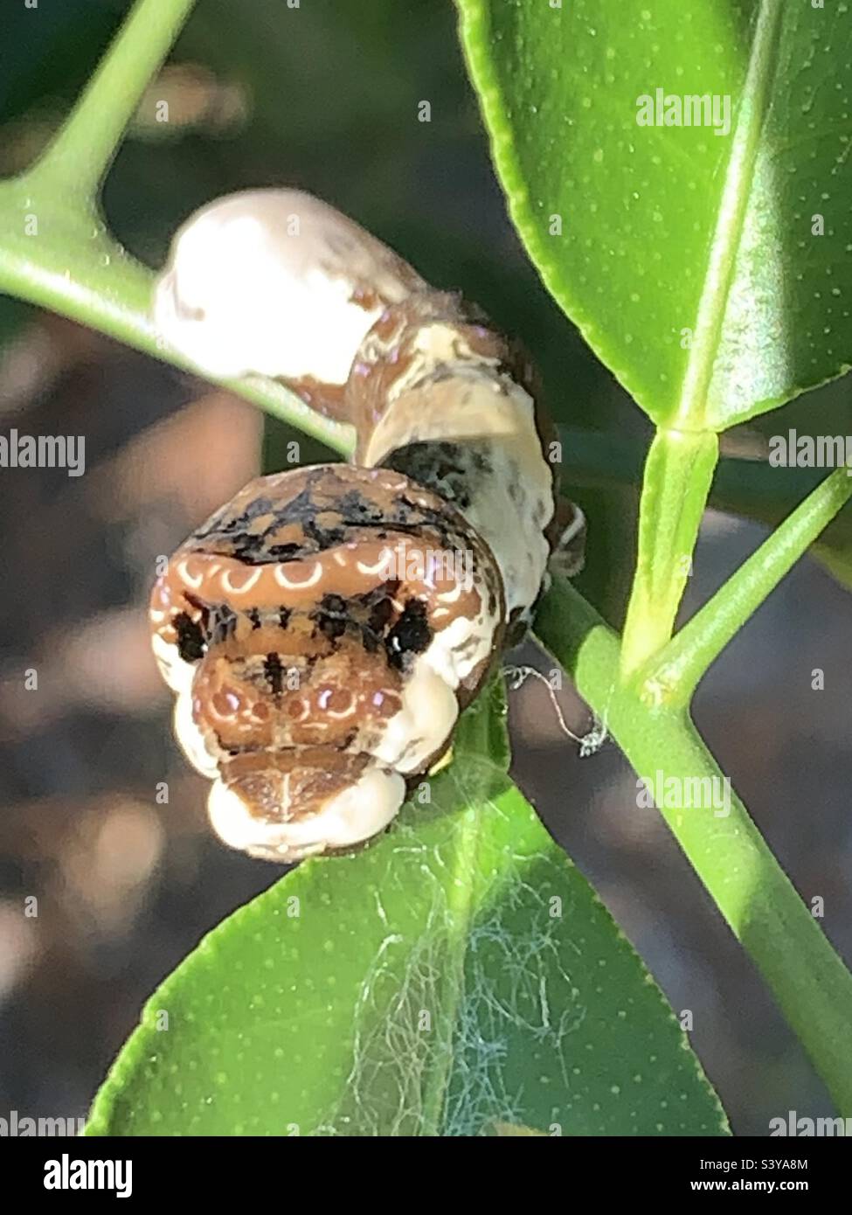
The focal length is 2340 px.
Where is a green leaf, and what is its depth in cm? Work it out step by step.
Pixel: (419, 991)
Edges: (127, 1045), (637, 962)
Apparent size = √((637 - 127)² + (1045 - 962)²) = 517 px
Physical size ≈ 2.0 cm
Depth = focal length · physical size / apparent size = 2340 · 2.0 / 517 = 9.1 cm
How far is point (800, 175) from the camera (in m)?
0.081
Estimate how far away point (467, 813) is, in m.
0.092
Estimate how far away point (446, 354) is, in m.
0.095
